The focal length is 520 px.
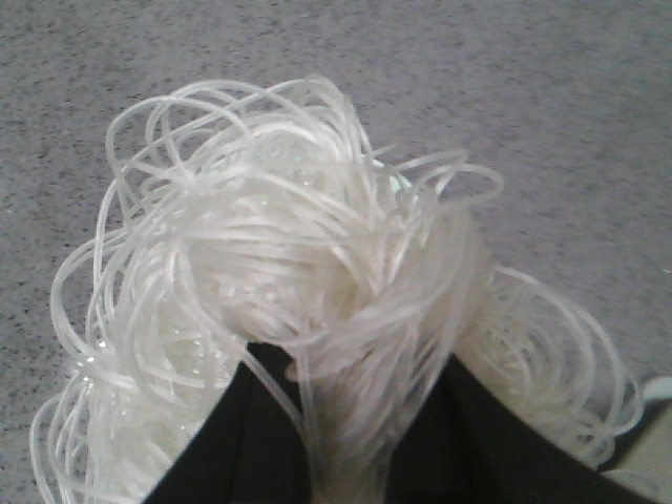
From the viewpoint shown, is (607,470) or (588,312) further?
(588,312)

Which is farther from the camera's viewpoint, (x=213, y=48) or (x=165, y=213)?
(x=213, y=48)

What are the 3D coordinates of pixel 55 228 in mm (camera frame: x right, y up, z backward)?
(-168, 7, -316)

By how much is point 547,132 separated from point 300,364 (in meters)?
0.312

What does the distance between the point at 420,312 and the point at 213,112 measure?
0.876ft

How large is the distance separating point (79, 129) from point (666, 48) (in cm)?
41.9

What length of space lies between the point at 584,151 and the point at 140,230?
0.982ft

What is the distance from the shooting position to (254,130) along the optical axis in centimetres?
15.2

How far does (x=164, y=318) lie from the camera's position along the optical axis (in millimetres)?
143

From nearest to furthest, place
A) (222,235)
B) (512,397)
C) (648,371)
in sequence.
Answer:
(222,235), (512,397), (648,371)

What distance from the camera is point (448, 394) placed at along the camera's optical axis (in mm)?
92

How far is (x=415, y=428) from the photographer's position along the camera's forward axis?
88mm

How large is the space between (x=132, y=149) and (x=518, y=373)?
0.902 ft

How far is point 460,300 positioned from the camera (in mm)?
108

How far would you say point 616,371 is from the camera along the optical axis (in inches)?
11.81

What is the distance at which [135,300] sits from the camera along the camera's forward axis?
14.8 cm

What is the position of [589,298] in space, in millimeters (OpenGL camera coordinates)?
(155, -36, -315)

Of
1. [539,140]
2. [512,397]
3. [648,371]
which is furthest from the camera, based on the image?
[539,140]

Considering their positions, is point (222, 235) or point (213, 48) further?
point (213, 48)

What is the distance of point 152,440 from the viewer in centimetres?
14.3

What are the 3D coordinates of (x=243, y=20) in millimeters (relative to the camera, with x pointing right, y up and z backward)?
(-65, 158, -376)

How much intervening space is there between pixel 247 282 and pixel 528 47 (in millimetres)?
333

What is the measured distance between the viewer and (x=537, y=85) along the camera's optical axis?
367mm
